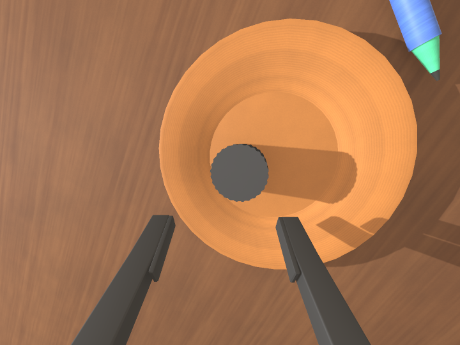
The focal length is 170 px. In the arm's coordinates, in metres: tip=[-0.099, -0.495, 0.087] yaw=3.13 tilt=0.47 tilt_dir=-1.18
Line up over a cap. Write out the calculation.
Cap: pixel (239, 172)
Where the gripper would land: (236, 197)
Error right in the image ≈ 0.006 m
Error up in the image ≈ 0.028 m
Image right, in the arm's axes = (cos(yaw), sin(yaw)) = (cos(3.13), sin(3.13)) = (-1.000, 0.012)
Image up, in the arm's axes = (-sin(yaw), cos(yaw)) = (-0.012, -1.000)
Move = error right × image right + error up × image up = 0.006 × (-1.000, 0.012) + 0.028 × (-0.012, -1.000) = (-0.006, -0.028) m
New position = tip + move = (-0.099, -0.495) + (-0.006, -0.028) = (-0.105, -0.523) m
Distance to move = √((-0.006)² + (-0.028)²) = 0.029 m
Lined up already (within 0.02 m)? 0.029 ≥ 0.02, so no
